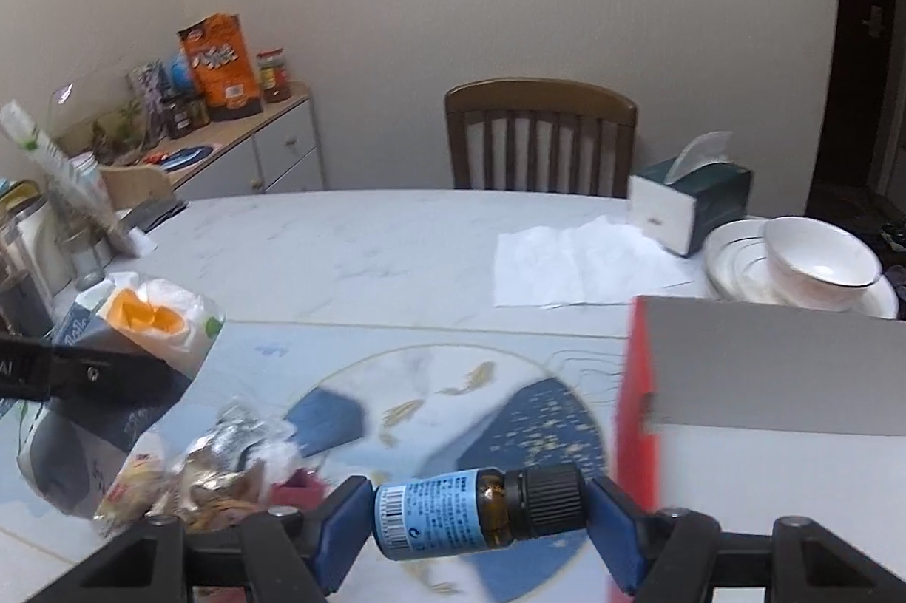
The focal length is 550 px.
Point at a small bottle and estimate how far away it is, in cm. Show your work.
Location: (463, 512)
Edge pixels: (472, 470), (485, 550)
Size in pixels = √((485 - 472)² + (550 - 470)²) = 81 px
Real size ≈ 2.2 cm
Distance from the camera = focal length · real size / size in pixels = 550 · 2.2 / 81 = 14.9 cm
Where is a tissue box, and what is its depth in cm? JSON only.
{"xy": [705, 199], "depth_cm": 53.7}
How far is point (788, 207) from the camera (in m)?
1.25
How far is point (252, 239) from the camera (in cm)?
66.1
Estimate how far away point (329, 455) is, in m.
0.38
